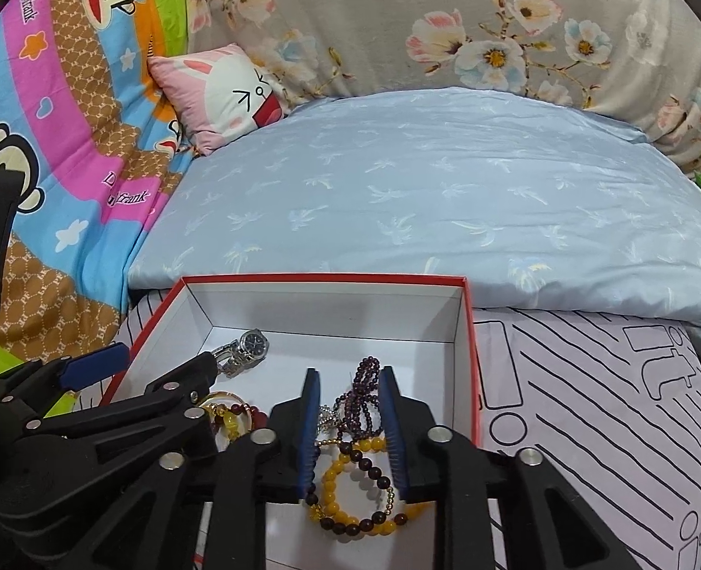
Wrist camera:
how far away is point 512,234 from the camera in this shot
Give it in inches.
Approximately 10.0 in.
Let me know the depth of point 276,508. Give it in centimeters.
Estimated at 14.5 cm.
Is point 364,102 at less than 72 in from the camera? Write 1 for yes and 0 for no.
1
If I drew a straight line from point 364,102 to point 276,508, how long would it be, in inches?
Estimated: 34.6 in.
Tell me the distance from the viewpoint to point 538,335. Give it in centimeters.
Looks like 20.8 cm.
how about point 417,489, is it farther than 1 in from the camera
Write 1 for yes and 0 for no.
1
